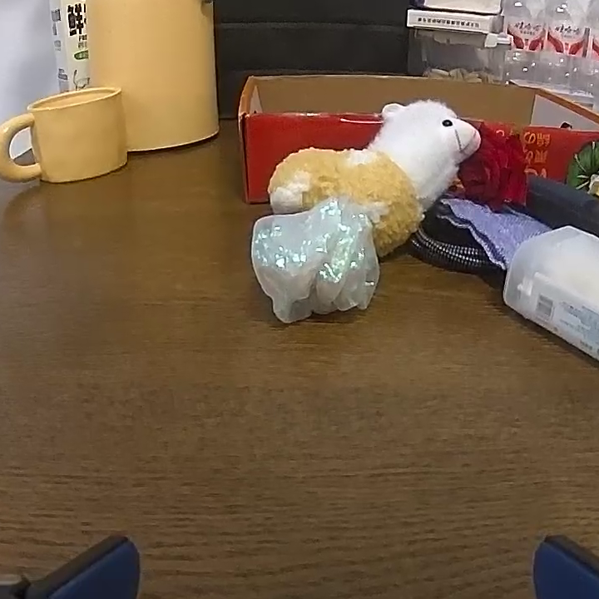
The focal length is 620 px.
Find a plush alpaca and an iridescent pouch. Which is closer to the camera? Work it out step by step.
Plush alpaca: at (384, 175), depth ≈ 34.0 cm
Iridescent pouch: at (314, 263), depth ≈ 28.3 cm
Compare the depths: 28.3 < 34.0
Closer: iridescent pouch
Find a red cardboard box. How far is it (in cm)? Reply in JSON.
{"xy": [270, 135], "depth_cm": 42.2}
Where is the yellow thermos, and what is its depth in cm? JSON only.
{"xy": [155, 17], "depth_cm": 51.2}
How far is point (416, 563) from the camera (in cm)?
19.8
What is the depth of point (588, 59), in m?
0.720
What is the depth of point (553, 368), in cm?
28.9
